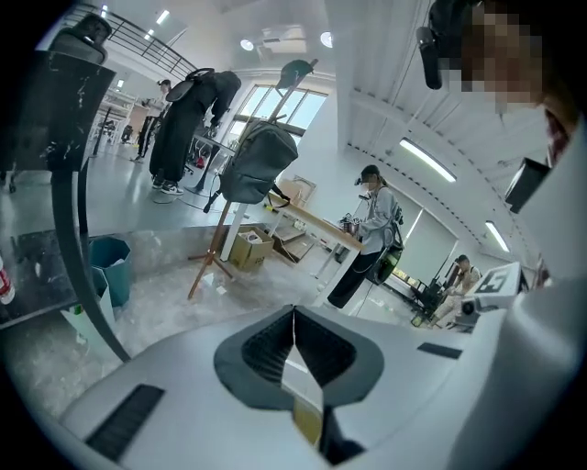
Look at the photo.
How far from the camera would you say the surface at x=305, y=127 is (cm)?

about 375 centimetres

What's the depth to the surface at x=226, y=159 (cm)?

about 450 centimetres

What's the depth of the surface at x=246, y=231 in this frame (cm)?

about 150 centimetres

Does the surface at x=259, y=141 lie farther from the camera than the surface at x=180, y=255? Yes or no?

no

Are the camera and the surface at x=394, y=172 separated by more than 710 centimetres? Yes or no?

no

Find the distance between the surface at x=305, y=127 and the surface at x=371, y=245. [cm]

about 447 centimetres

